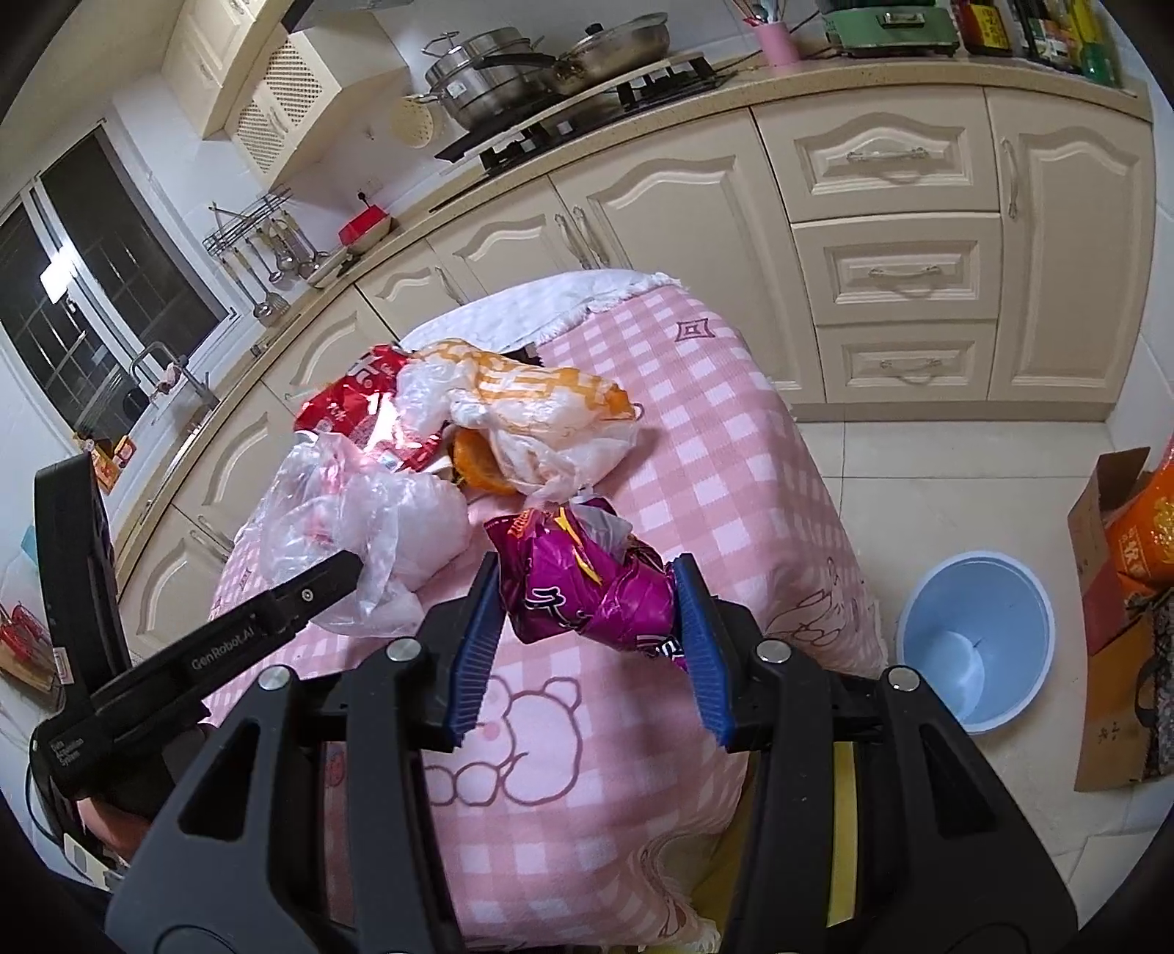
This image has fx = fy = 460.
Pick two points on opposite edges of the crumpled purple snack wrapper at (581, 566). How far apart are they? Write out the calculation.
Real size ≈ 3.6 cm
Edge pixels: (570, 504), (595, 640)
Apparent size = √((595 - 570)² + (640 - 504)²) = 138 px
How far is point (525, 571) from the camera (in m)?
0.114
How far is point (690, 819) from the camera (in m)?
0.119
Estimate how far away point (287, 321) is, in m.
1.404
